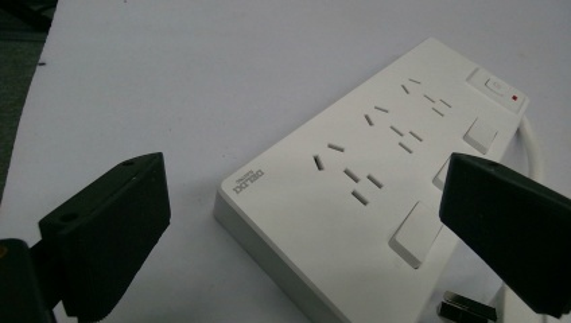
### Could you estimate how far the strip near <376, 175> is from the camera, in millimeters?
137 mm

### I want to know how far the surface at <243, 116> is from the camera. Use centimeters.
17.7 cm

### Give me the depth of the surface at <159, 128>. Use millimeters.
159 mm

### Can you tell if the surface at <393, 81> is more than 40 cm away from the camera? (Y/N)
N

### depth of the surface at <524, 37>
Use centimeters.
32.7 cm

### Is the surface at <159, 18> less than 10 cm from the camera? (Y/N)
N

